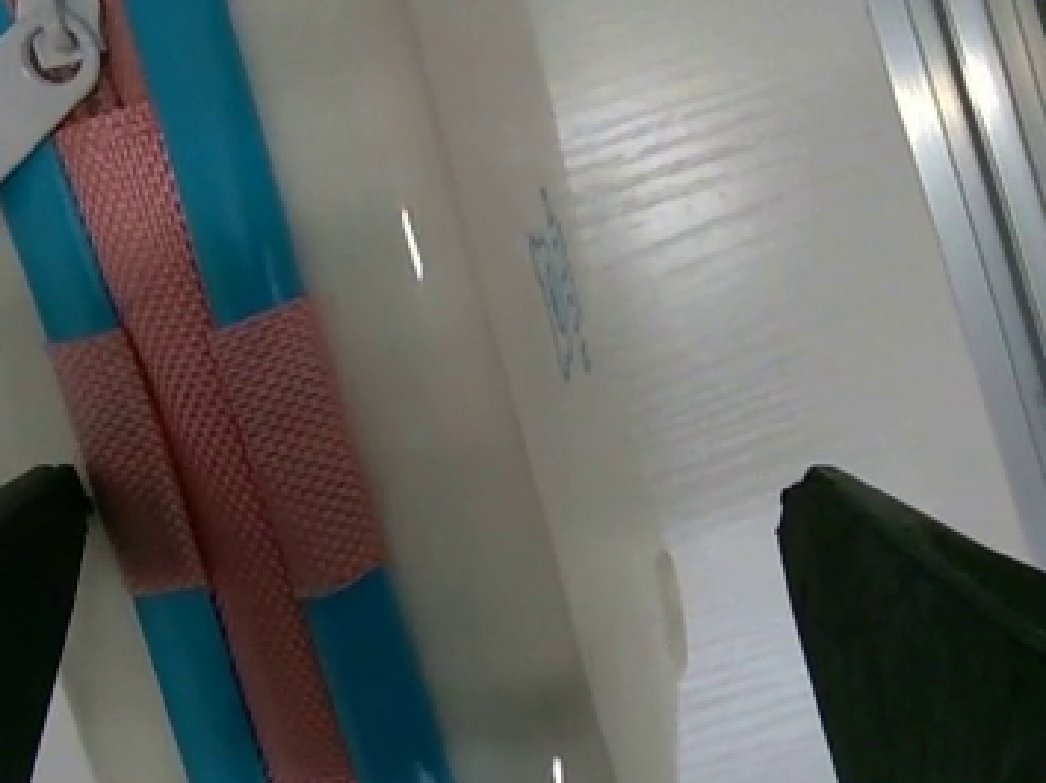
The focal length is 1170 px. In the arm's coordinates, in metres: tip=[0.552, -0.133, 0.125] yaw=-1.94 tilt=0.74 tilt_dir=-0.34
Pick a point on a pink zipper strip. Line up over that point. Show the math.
Pink zipper strip: at (143, 226)
Where the gripper would land: (431, 490)
Error right in the picture ≈ -0.033 m
Error up in the picture ≈ 0.035 m
Picture right, in the arm's axes = (cos(yaw), sin(yaw)) = (cos(-1.94), sin(-1.94)) = (-0.361, -0.933)
Picture up, in the arm's axes = (-sin(yaw), cos(yaw)) = (0.933, -0.361)
Move = error right × picture right + error up × picture up = -0.033 × (-0.361, -0.933) + 0.035 × (0.933, -0.361) = (0.045, 0.018) m
Target = tip + move = (0.552, -0.133) + (0.045, 0.018) = (0.597, -0.115) m
Distance to move = √(0.045² + 0.018²) = 0.048 m
Lined up already (within 0.02 m)? 0.048 ≥ 0.02, so no
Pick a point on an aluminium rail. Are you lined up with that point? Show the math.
Aluminium rail: at (994, 131)
Where the gripper would land: (431, 490)
Error right in the picture ≈ 0.131 m
Error up in the picture ≈ 0.052 m
Picture right, in the arm's axes = (cos(yaw), sin(yaw)) = (cos(-1.94), sin(-1.94)) = (-0.361, -0.933)
Picture up, in the arm's axes = (-sin(yaw), cos(yaw)) = (0.933, -0.361)
Move = error right × picture right + error up × picture up = 0.131 × (-0.361, -0.933) + 0.052 × (0.933, -0.361) = (0.001, -0.141) m
Target = tip + move = (0.552, -0.133) + (0.001, -0.141) = (0.553, -0.274) m
Distance to move = √(0.001² + (-0.141)²) = 0.141 m
Lined up (within 0.02 m)? 0.141 ≥ 0.02, so no
